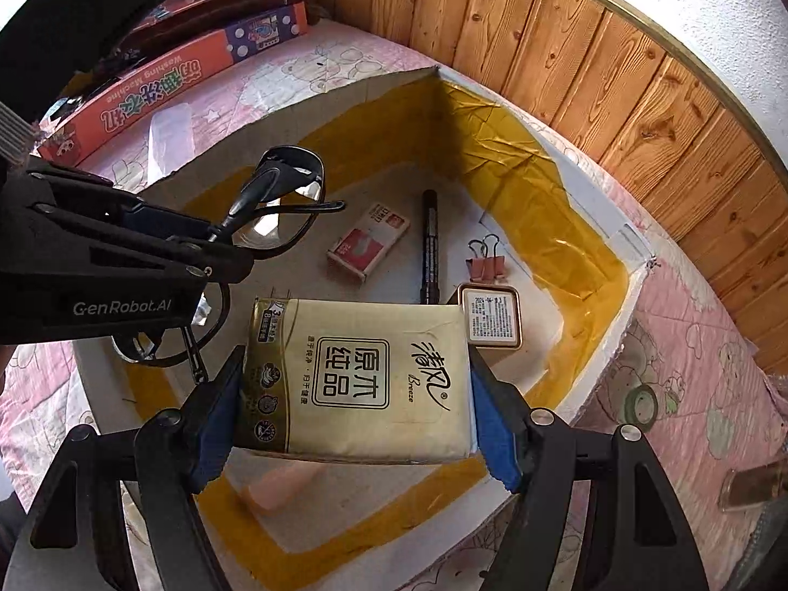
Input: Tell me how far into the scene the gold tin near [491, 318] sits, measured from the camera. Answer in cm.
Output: 20.0 cm
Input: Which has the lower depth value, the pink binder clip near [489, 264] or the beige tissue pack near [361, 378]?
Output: the beige tissue pack
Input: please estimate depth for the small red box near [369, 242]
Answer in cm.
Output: 25.6 cm
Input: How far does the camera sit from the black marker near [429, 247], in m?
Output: 0.260 m
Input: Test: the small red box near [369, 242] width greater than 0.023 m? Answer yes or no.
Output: yes
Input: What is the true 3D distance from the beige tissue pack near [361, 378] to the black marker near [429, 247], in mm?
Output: 180 mm
